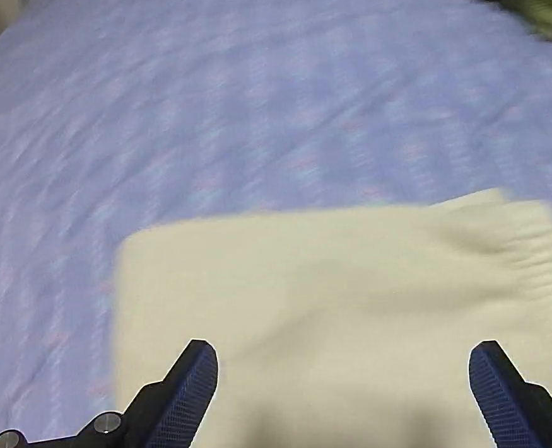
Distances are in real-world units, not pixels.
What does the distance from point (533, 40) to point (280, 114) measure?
0.449 metres

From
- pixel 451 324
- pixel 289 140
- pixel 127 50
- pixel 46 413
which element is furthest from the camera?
pixel 127 50

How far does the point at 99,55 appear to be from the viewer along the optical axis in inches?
22.93

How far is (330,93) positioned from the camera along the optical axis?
0.419 meters

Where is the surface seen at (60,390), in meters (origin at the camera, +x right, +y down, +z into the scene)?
(-0.189, 0.135, 0.270)

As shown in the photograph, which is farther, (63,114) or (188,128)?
(63,114)

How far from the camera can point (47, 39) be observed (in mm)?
737

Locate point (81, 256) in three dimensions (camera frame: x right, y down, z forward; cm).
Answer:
(-18.9, 2.9, 33.9)

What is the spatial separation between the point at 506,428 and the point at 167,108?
17.97 inches

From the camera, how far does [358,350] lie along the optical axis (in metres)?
0.210

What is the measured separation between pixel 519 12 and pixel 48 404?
88.4 cm

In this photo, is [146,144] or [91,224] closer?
[91,224]

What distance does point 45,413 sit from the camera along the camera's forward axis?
0.261 meters

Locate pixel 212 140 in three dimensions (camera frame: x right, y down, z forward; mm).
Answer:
(-67, -86, 396)

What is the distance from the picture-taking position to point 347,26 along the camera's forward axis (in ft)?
1.655

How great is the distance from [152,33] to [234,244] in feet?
1.651

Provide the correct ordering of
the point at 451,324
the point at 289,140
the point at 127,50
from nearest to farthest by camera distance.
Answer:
the point at 451,324
the point at 289,140
the point at 127,50

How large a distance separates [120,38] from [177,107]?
31.0 cm

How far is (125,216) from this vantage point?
0.356 meters

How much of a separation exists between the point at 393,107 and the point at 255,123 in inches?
5.92

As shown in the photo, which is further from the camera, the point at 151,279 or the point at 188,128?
the point at 188,128

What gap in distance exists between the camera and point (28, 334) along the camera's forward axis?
0.304 meters

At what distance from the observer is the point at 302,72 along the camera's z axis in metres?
0.447
